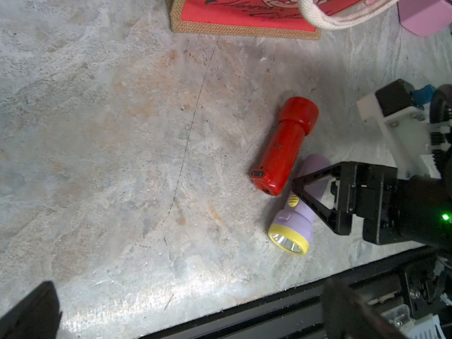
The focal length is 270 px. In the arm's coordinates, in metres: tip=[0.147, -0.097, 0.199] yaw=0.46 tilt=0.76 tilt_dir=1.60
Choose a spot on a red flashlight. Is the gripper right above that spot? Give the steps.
Red flashlight: pixel (298, 118)
Going straight down, the gripper lands at: (118, 227)
Error right in the image ≈ 0.206 m
Error up in the image ≈ 0.116 m
Image right, in the arm's axes = (cos(yaw), sin(yaw)) = (cos(0.46), sin(0.46)) = (0.896, 0.444)
Image up, in the arm's axes = (-sin(yaw), cos(yaw)) = (-0.444, 0.896)
Move = error right × image right + error up × image up = 0.206 × (0.896, 0.444) + 0.116 × (-0.444, 0.896) = (0.133, 0.195) m
Target = tip + move = (0.147, -0.097) + (0.133, 0.195) = (0.280, 0.098) m
Distance to move = √(0.133² + 0.195²) = 0.236 m
Lined up (within 0.02 m)? 0.236 ≥ 0.02, so no
